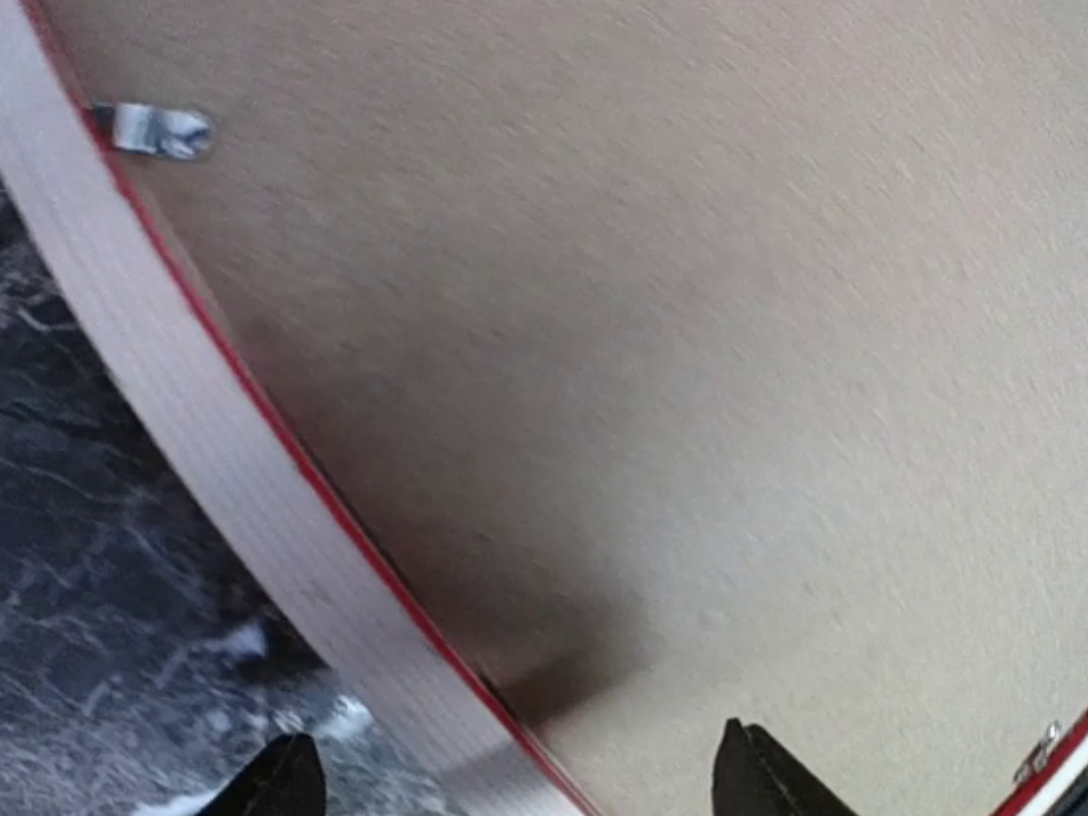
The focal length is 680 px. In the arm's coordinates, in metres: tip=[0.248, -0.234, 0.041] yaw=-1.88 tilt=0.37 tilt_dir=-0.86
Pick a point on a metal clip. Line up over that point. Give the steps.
Metal clip: pixel (137, 129)
Going straight down, the gripper lands at: (504, 727)
Offset right in the image ≈ -0.058 m
Offset up in the image ≈ 0.101 m
Image right, in the arm's axes = (cos(yaw), sin(yaw)) = (cos(-1.88), sin(-1.88)) = (-0.304, -0.953)
Image up, in the arm's axes = (-sin(yaw), cos(yaw)) = (0.953, -0.304)
Move = offset right × image right + offset up × image up = -0.058 × (-0.304, -0.953) + 0.101 × (0.953, -0.304) = (0.114, 0.025) m
New position = tip + move = (0.248, -0.234) + (0.114, 0.025) = (0.362, -0.209) m
Length of the move = √(0.114² + 0.025²) = 0.117 m
Lined up before the move (within 0.02 m)? 0.117 ≥ 0.02, so no
